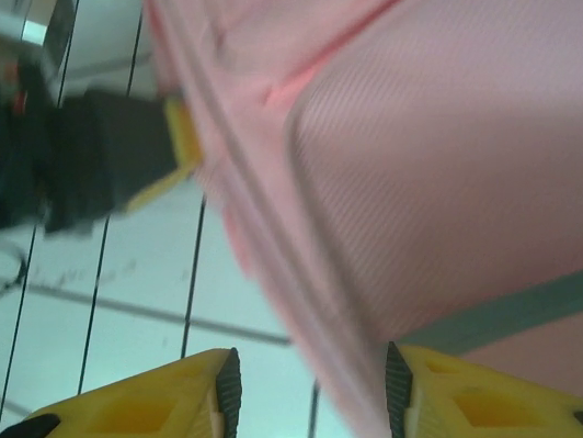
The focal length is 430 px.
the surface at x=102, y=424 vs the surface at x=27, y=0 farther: The surface at x=27, y=0.
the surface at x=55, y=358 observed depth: 0.357 m.
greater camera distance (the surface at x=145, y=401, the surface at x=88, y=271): The surface at x=88, y=271.
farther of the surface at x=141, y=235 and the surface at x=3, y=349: The surface at x=3, y=349.
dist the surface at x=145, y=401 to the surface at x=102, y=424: 0.008 m.
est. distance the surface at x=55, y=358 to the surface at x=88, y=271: 0.076 m.
